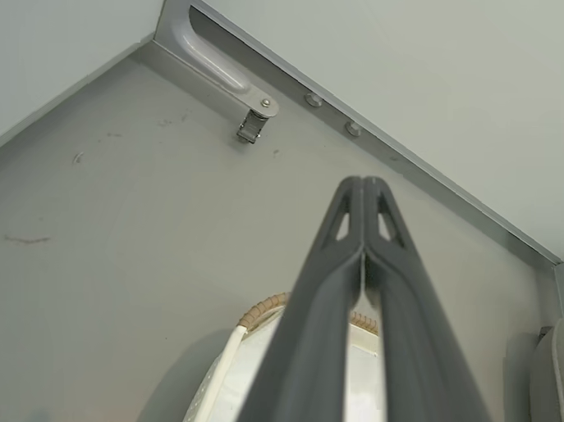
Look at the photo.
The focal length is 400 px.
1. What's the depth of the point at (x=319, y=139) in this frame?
about 758 millimeters
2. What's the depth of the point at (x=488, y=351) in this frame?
about 693 millimeters
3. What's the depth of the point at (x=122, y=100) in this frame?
about 613 millimeters
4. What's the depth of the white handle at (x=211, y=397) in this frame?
about 327 millimeters
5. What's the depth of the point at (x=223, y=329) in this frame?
about 523 millimeters
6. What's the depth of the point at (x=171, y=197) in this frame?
about 576 millimeters
